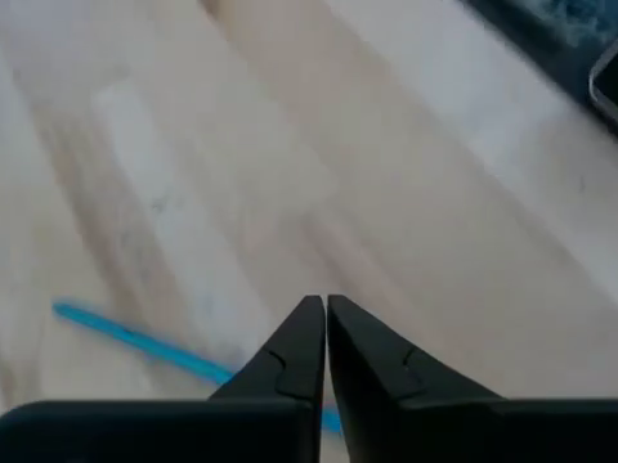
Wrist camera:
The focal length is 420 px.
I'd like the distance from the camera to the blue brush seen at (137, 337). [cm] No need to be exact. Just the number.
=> 14
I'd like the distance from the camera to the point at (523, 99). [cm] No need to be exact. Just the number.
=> 16
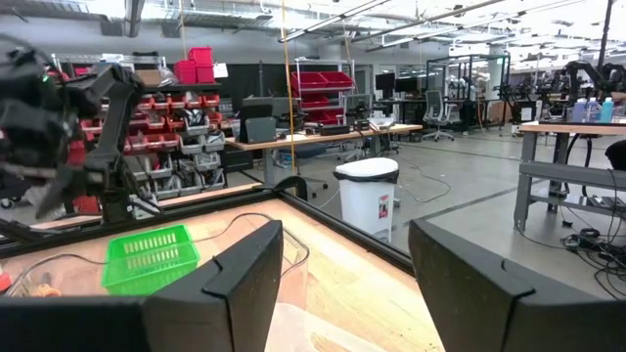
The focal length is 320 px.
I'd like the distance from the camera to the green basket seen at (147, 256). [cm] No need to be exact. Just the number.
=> 51
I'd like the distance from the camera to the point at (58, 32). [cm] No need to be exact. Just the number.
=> 418
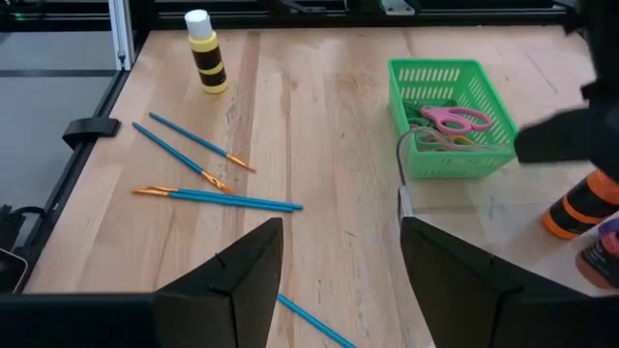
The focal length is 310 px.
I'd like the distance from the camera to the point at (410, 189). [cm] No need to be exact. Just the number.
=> 33
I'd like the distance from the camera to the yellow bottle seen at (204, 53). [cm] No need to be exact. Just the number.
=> 38
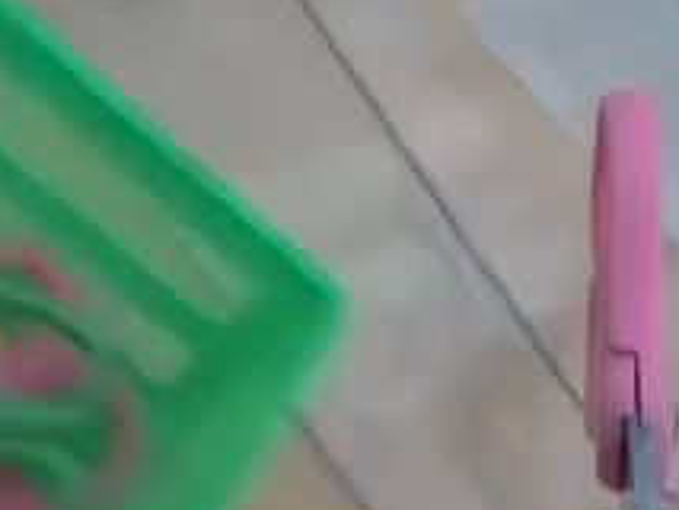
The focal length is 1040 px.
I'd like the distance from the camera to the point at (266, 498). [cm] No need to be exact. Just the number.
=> 25
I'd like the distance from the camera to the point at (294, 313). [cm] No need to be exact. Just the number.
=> 23
